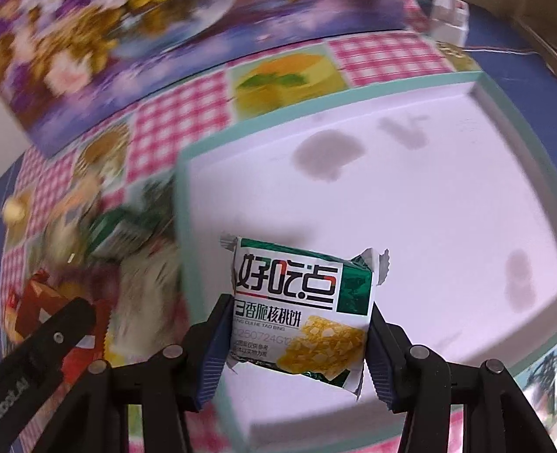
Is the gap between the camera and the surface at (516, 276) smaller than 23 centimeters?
yes
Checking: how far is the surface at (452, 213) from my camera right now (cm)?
16.5 centimeters
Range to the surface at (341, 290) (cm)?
9.7 centimeters
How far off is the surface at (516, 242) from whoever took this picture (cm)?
14.4 centimeters
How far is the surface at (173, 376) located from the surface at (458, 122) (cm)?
26.5 centimeters
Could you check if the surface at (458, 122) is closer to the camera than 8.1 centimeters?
no
